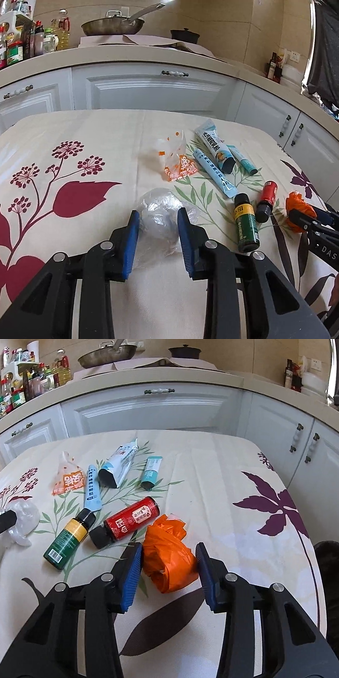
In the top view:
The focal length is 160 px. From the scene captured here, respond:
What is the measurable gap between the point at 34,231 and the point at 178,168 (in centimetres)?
18.9

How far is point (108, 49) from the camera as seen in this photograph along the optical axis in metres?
0.383

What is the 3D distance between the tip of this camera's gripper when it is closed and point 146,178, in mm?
79

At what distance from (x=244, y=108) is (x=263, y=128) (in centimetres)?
15.5

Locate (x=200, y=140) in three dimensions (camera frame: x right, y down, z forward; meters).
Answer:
(0.059, -0.055, 0.300)

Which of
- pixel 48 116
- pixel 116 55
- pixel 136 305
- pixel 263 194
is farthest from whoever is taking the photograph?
pixel 116 55

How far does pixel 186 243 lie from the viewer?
0.084 m

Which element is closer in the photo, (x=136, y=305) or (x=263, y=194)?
(x=136, y=305)

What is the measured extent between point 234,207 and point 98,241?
16.0 cm

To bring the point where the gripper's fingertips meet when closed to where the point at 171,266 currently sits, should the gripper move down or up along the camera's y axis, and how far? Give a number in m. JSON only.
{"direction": "down", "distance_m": 0.045}

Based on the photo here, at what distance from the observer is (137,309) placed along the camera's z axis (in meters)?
0.087

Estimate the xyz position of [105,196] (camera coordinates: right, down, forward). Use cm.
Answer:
(-7.1, 3.0, 16.8)

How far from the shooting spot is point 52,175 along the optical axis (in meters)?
0.175

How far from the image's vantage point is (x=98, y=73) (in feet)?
1.425

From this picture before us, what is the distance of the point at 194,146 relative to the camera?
279 mm

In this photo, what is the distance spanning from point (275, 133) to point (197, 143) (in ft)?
1.975

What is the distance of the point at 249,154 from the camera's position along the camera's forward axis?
0.971ft

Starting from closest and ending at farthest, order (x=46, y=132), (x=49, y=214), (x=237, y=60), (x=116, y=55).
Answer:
(x=49, y=214) → (x=46, y=132) → (x=116, y=55) → (x=237, y=60)

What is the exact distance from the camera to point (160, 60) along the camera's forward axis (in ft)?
1.631

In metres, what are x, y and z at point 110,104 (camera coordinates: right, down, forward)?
(-0.219, -0.246, 0.537)

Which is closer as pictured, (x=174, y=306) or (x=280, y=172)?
(x=174, y=306)

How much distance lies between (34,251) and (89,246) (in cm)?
6.2

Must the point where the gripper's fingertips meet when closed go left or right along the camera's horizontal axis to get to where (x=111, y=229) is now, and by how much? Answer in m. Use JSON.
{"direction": "left", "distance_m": 0.046}

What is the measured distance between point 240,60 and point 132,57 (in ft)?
2.367

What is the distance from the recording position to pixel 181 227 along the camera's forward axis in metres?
0.098

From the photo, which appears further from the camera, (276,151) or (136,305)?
(276,151)

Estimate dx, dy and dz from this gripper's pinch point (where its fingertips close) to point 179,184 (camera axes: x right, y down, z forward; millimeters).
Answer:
(22, -21, 71)
